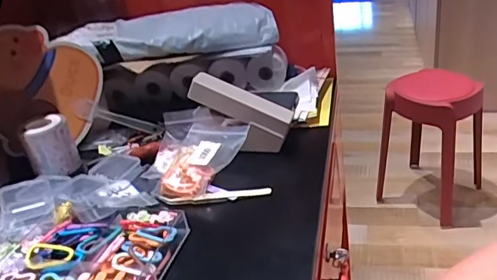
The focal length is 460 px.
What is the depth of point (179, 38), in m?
0.645
